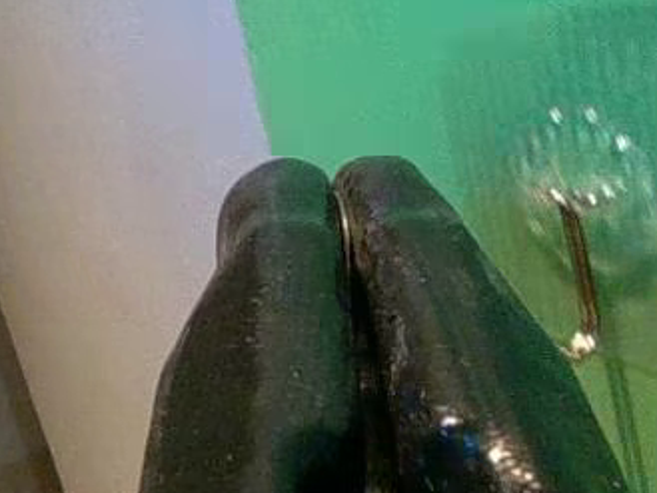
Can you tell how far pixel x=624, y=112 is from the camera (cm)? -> 13.1 cm
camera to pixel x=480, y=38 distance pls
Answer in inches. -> 5.8 in
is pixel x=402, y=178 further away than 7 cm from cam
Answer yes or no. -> yes
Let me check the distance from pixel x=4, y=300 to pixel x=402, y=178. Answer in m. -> 0.730 m
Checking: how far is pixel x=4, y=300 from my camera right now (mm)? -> 750 mm
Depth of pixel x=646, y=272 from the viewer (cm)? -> 14.0 cm
